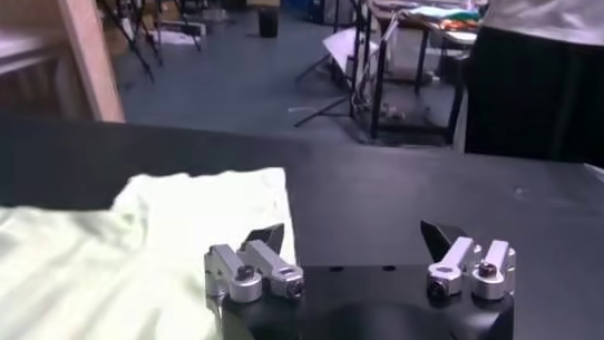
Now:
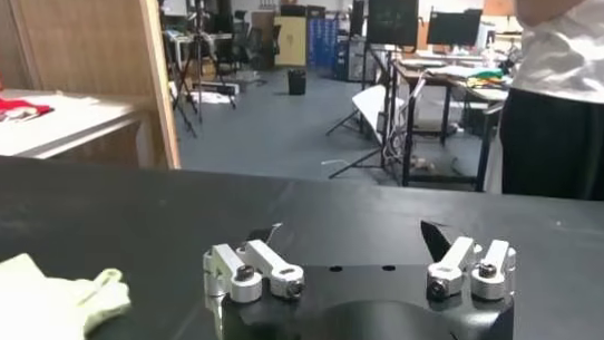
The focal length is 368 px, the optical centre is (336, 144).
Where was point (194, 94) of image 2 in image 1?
[154, 33]
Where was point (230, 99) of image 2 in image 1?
[194, 40]
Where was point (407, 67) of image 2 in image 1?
[380, 7]
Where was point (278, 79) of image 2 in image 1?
[248, 20]
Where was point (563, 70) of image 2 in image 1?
[541, 3]
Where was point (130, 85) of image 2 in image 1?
[51, 16]
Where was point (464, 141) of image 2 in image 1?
[438, 90]
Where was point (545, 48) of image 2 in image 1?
out of view
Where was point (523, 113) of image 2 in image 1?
[493, 55]
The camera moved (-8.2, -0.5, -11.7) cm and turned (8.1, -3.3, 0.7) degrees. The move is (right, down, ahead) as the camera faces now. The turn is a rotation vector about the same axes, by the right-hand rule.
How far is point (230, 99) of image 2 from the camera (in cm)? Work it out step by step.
In image 1: (194, 40)
Lens distortion: small
Corrected for the turn = (194, 40) rotated by (-8.1, 3.3, -0.7) degrees = (221, 97)
Shift in x = 221 - 230 = -9 px, too small to triangulate
Depth by eye: about 474.0 cm
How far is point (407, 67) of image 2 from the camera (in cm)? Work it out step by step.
In image 1: (380, 7)
Lens distortion: small
Corrected for the turn = (380, 7) rotated by (-8.1, 3.3, -0.7) degrees = (398, 62)
Shift in x = 398 - 407 = -9 px, too small to triangulate
Depth by eye: about 250.2 cm
